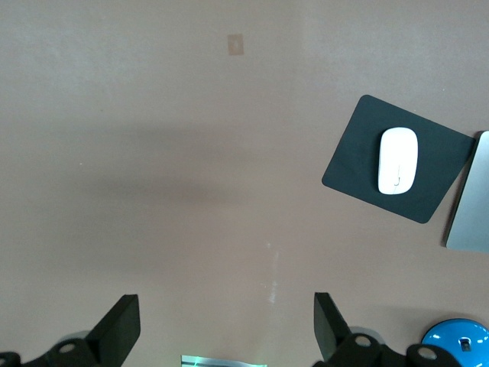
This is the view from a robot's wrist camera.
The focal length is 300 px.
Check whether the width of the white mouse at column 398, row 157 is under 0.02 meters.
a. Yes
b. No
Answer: b
